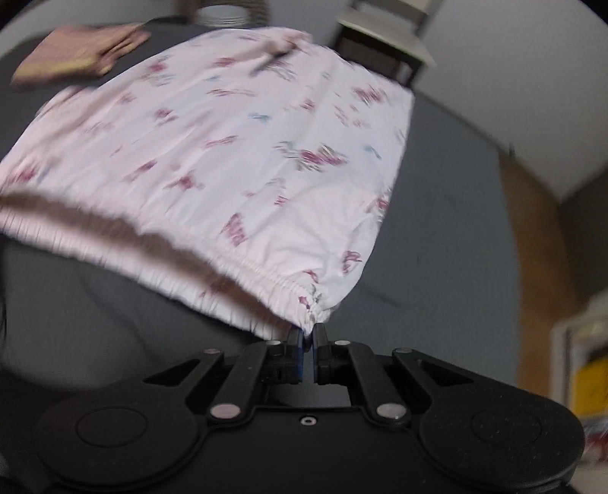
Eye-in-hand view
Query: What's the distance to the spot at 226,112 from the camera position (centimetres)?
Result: 21.7 centimetres
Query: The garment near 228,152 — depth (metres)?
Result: 0.198 metres
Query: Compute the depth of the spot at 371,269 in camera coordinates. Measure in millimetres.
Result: 284 millimetres
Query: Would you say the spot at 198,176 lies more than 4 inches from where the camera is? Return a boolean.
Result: true
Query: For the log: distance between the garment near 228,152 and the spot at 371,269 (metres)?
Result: 0.177 metres
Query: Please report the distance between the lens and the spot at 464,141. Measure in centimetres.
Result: 46.4 centimetres
